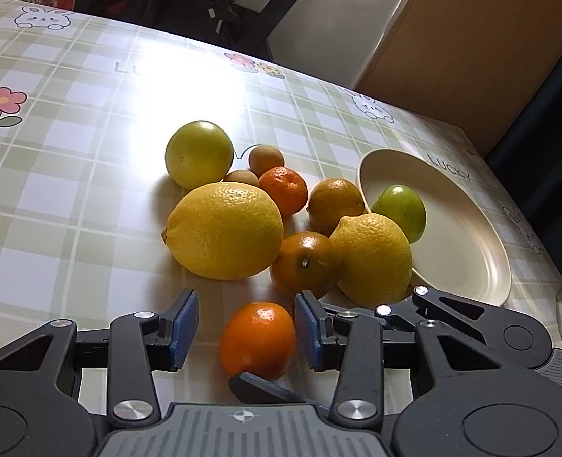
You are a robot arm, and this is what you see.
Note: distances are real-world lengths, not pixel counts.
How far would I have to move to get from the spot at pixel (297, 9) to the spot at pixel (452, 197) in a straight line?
1.115 meters

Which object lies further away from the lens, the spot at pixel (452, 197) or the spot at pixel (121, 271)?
The spot at pixel (452, 197)

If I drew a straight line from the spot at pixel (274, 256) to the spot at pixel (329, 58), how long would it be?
1.296 meters

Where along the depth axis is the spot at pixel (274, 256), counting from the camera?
0.217 meters

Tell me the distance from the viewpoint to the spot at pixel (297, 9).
1.220 meters

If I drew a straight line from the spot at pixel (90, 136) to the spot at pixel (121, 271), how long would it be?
0.119 meters

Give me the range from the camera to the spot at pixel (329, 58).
1.321 meters

